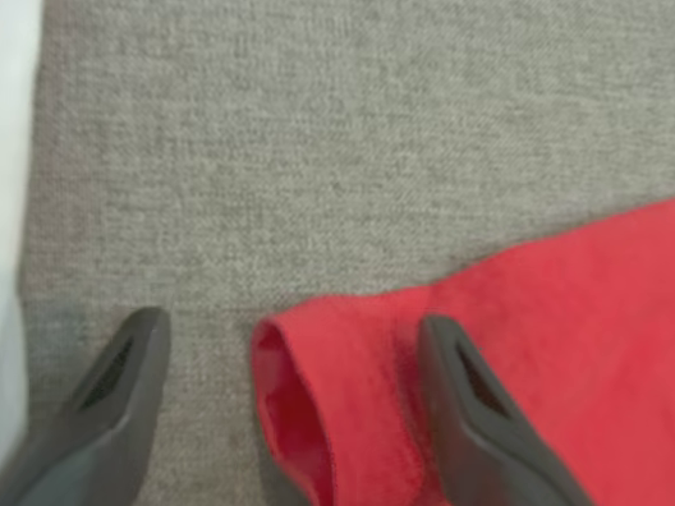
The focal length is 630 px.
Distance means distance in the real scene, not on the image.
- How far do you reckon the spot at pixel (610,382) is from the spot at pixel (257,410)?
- About 2.8 inches.
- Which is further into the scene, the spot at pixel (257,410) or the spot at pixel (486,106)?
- The spot at pixel (486,106).
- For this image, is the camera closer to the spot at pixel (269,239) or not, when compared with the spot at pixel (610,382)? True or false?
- True.
